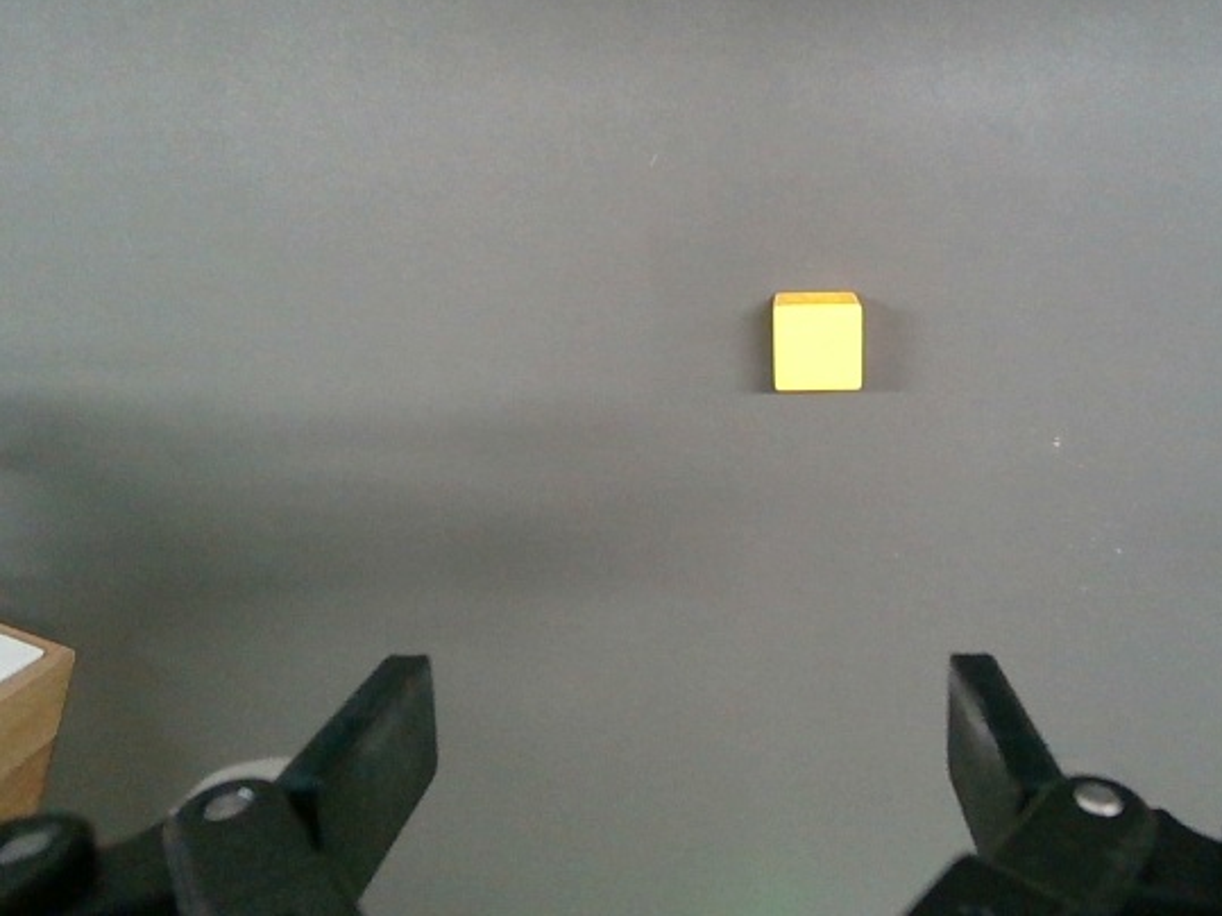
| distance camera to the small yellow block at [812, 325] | 50 cm. |
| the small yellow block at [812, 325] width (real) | 5 cm. |
